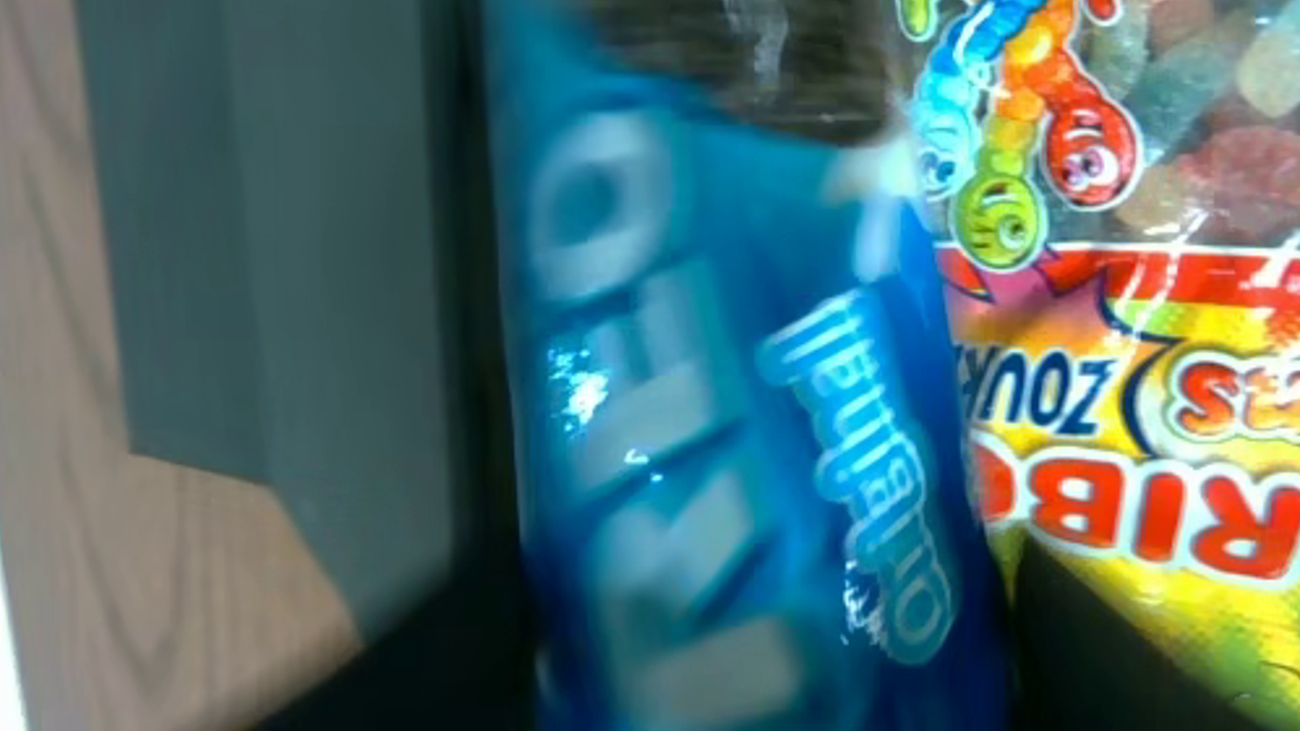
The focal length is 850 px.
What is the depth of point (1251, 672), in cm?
14.7
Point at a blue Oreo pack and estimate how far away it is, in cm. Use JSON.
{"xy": [763, 573], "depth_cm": 7.2}
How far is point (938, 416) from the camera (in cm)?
7.8
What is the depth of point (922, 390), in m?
0.077
